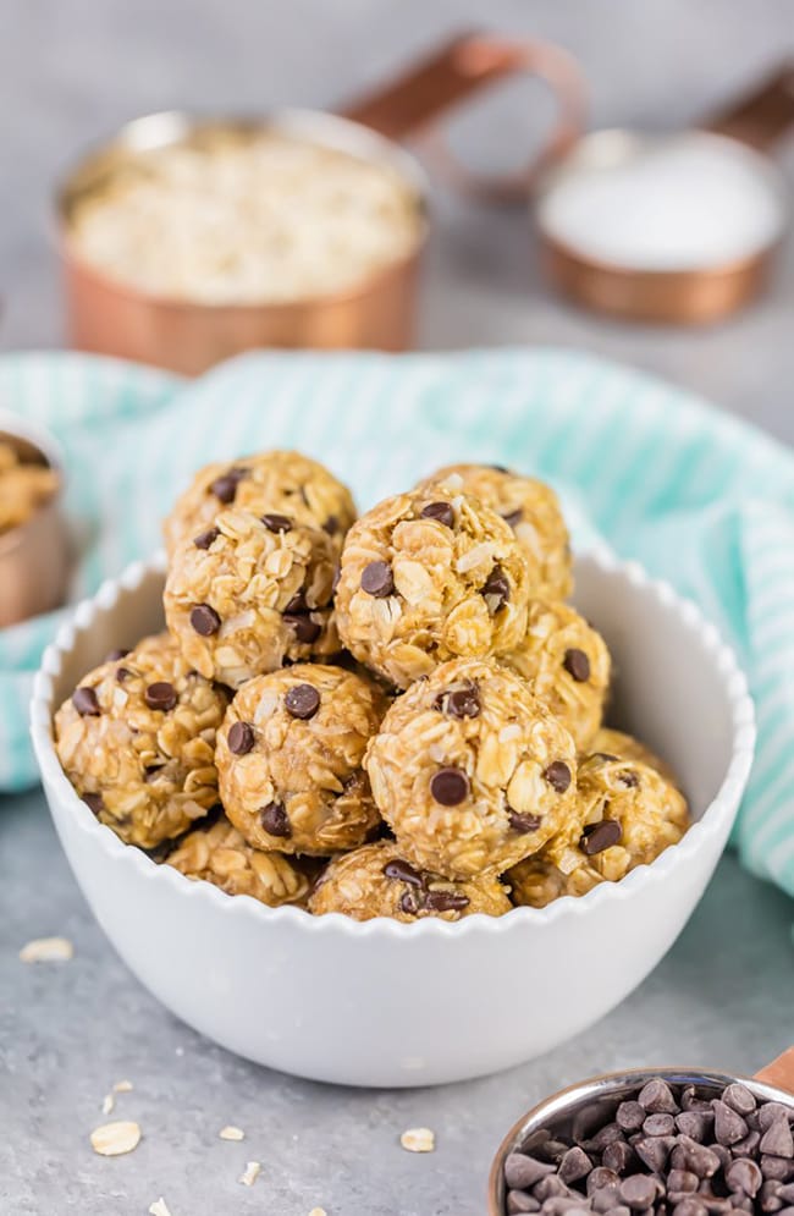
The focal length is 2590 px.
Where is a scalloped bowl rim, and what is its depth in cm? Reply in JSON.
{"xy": [382, 923], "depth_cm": 46.7}
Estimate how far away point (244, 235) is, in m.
0.774
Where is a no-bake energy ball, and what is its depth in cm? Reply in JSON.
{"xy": [470, 770], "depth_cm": 46.7}
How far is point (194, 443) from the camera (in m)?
0.673
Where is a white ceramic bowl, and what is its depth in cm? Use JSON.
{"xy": [428, 961], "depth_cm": 47.2}
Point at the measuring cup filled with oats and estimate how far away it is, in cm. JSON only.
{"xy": [270, 219], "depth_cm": 78.5}
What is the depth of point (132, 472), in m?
0.677
